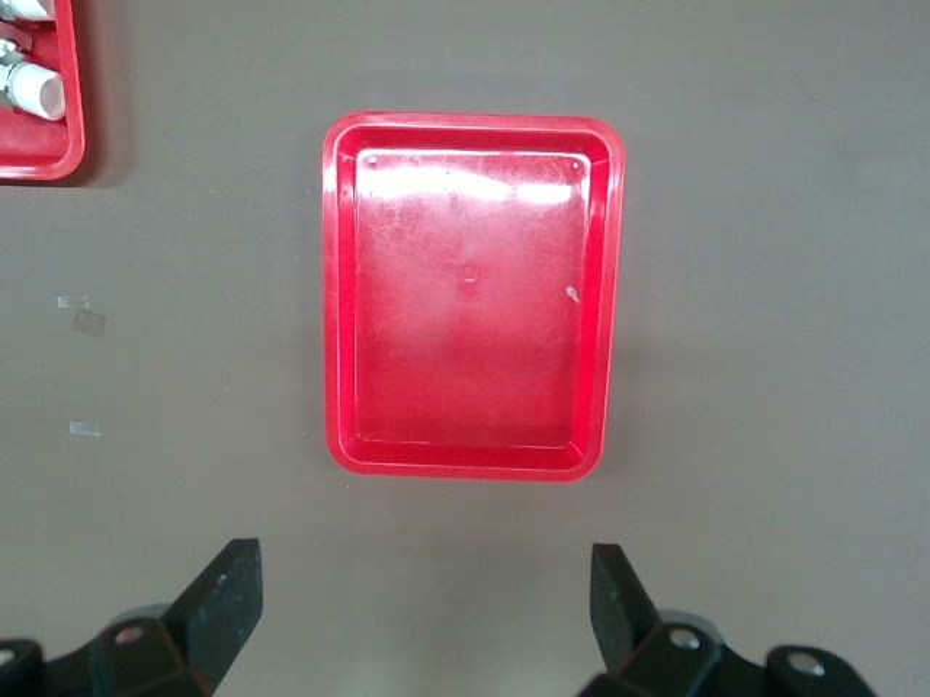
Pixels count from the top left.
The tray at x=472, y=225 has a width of 265mm.
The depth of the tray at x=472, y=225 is 528mm.
